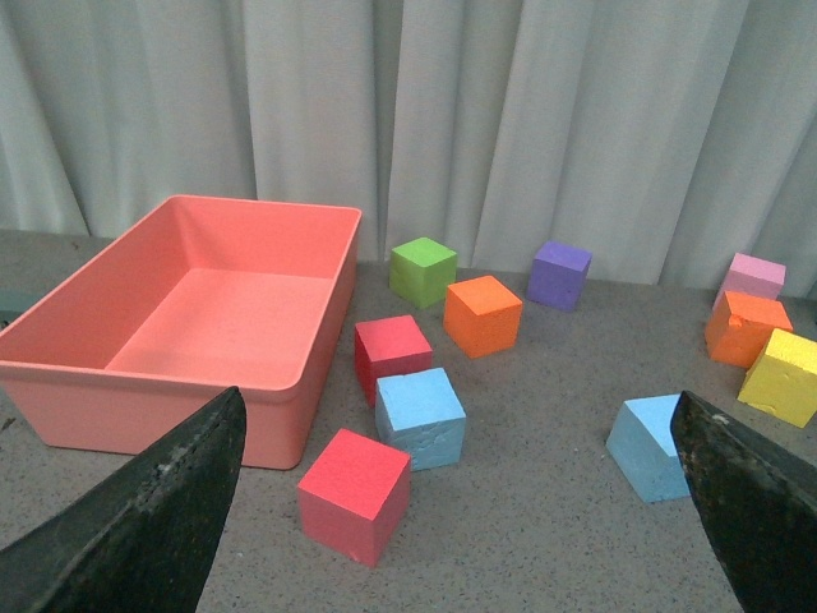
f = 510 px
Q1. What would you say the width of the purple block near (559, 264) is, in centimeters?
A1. 6.5 cm.

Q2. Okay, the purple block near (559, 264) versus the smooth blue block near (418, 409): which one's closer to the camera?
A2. The smooth blue block.

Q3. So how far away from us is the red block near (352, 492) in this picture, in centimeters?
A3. 33.9 cm.

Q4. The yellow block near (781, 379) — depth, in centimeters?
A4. 48.7 cm.

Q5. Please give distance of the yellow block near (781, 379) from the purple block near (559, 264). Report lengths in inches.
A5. 10.0 in.

